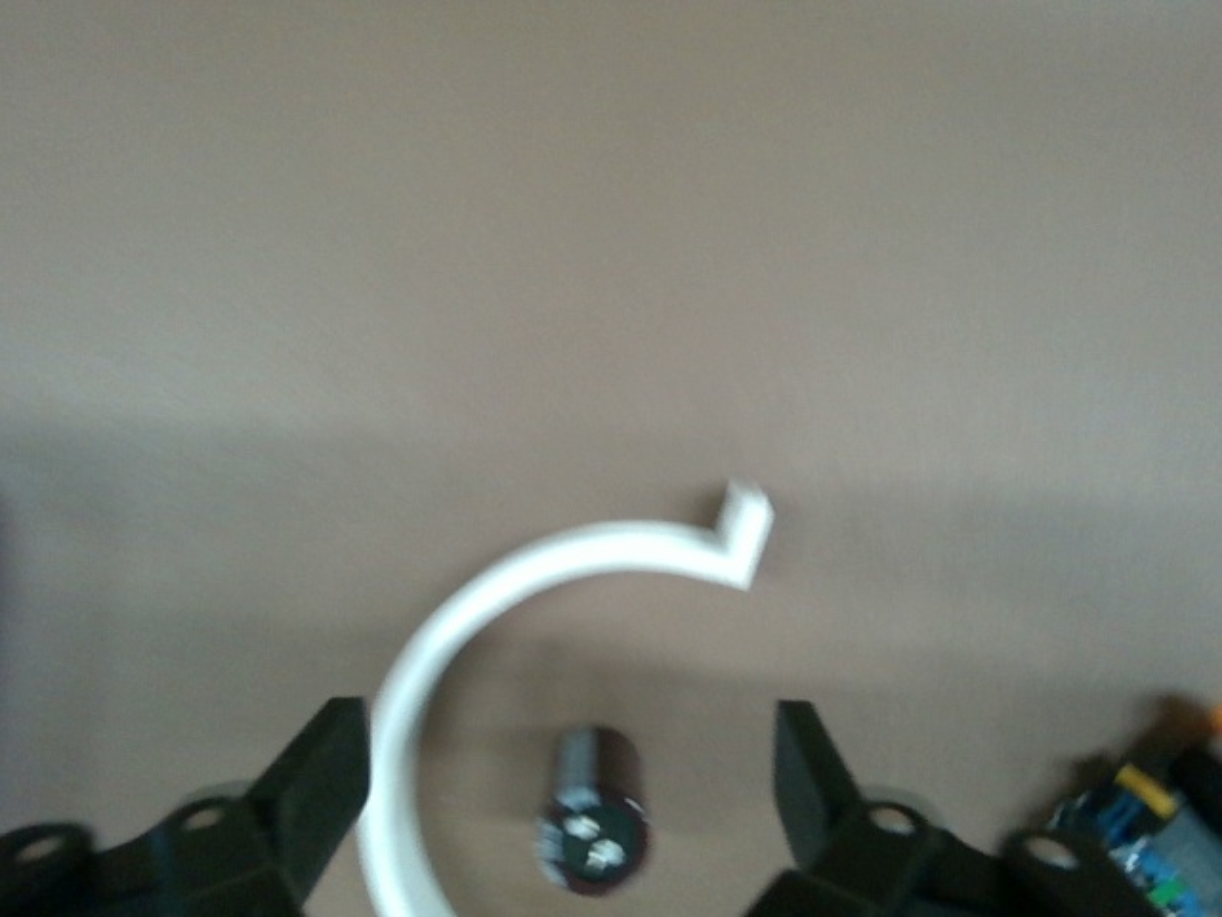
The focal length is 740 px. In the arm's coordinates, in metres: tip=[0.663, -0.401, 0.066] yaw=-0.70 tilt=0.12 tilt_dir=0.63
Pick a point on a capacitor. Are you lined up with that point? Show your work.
Capacitor: at (590, 835)
Where the gripper would land: (578, 670)
Error right in the picture ≈ 0.004 m
Error up in the picture ≈ -0.029 m
Picture right, in the arm's axes = (cos(yaw), sin(yaw)) = (cos(-0.70), sin(-0.70)) = (0.765, -0.644)
Picture up, in the arm's axes = (-sin(yaw), cos(yaw)) = (0.644, 0.765)
Move = error right · picture right + error up · picture up = 0.004 · (0.765, -0.644) + (-0.029) · (0.644, 0.765) = (-0.016, -0.025) m
New position = tip + move = (0.663, -0.401) + (-0.016, -0.025) = (0.647, -0.426) m
Length of the move = √((-0.016)² + (-0.025)²) = 0.030 m
Lined up (within 0.02 m)? 0.030 ≥ 0.02, so no
